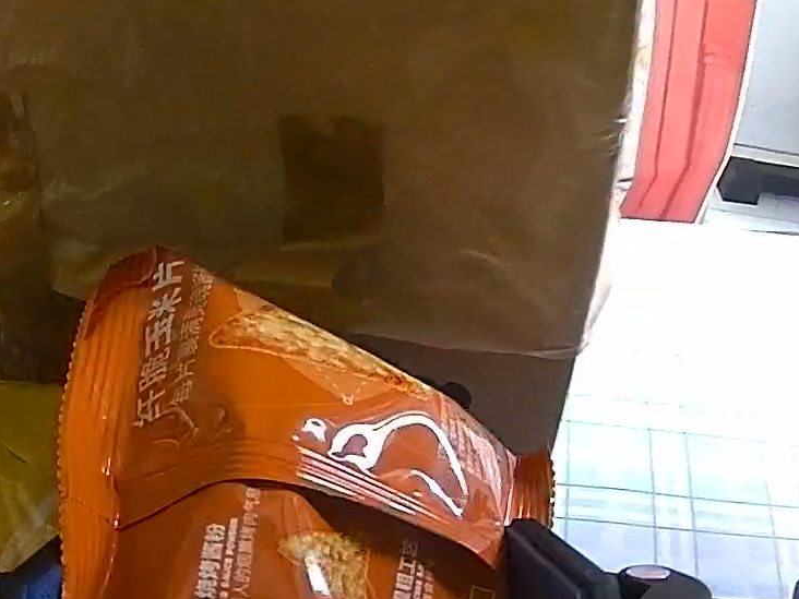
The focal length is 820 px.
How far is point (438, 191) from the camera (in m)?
0.21
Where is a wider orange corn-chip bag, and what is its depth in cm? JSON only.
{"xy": [285, 520], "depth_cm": 11.1}
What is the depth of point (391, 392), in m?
0.14
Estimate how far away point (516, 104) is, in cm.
18.6
